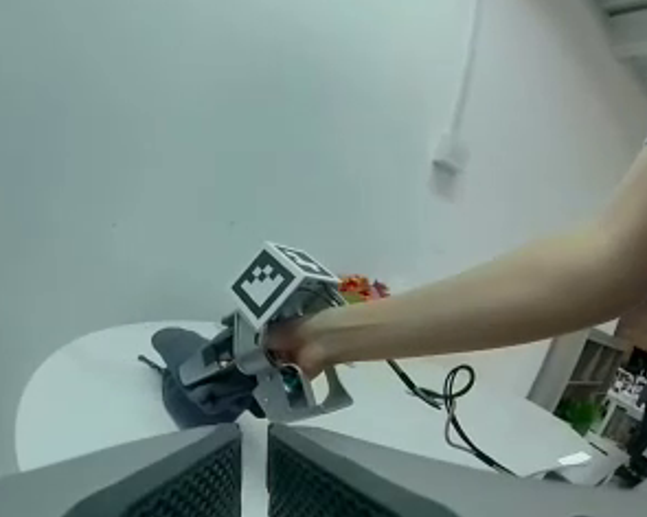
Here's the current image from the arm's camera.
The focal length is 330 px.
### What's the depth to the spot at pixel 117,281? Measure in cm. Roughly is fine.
~62 cm

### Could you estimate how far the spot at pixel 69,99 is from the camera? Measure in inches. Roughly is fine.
~20 in

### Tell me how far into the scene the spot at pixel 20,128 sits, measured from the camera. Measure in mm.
~469 mm

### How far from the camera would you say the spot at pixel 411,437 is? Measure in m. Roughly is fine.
~0.50 m

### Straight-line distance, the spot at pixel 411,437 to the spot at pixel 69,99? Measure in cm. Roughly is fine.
~89 cm

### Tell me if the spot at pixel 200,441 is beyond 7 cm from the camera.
yes

